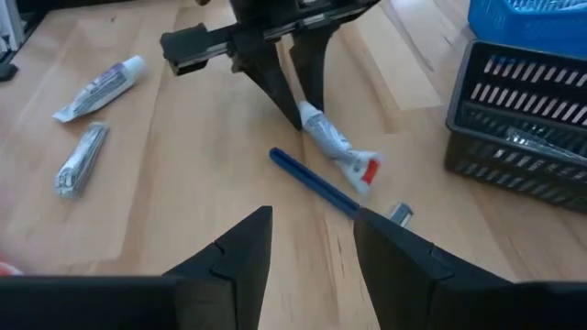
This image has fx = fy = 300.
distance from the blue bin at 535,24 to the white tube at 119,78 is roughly 392 mm
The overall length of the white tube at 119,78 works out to 97 mm.
